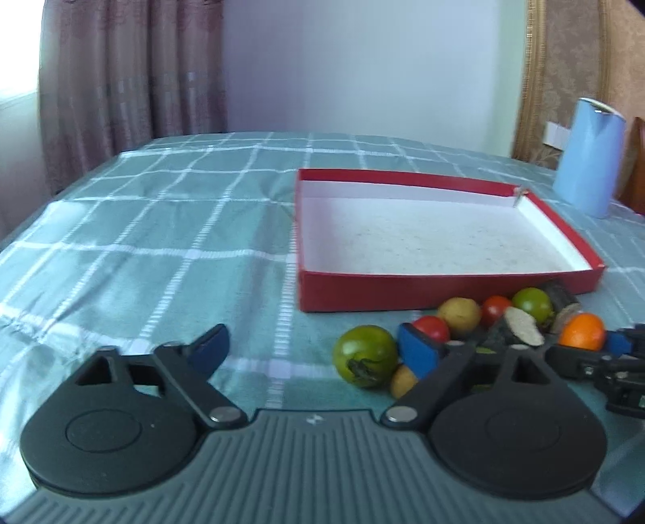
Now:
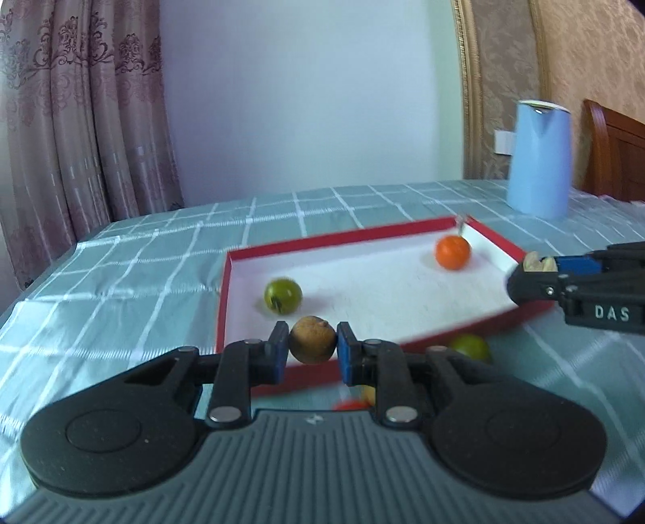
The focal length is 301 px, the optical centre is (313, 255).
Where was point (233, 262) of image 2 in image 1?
[302, 180]
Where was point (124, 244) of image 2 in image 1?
[175, 155]
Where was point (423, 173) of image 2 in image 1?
[471, 146]
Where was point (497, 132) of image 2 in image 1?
[549, 124]
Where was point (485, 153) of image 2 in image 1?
[534, 141]
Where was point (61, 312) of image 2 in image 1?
[102, 211]
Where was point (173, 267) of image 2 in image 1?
[231, 180]
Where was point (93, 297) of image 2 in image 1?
[141, 199]
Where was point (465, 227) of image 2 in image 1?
[521, 198]
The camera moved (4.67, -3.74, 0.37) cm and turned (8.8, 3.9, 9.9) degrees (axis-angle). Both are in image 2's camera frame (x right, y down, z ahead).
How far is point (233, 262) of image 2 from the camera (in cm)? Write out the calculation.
Match in image 1: (302, 180)
Lens distortion: small
With the camera's turn undone = (302, 180) rotated by (-8.8, -3.9, -9.9) degrees = (273, 232)
Parallax in x = 273 − 233 = 40 px
Pixels from centre = 273 − 313 = -40 px
Depth = (focal length × move right − pixels from centre × move ahead) ÷ parallax = (301 × 4.67 − (-40) × 0.37) ÷ 40 = (1405.67 − (-14.8)) ÷ 40 = 1420.47 ÷ 40 = 35.5 cm
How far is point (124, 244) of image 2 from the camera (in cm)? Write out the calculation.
Match in image 1: (175, 155)
Lens distortion: too large to triangulate
Depth by eye ≈ 48.6 cm
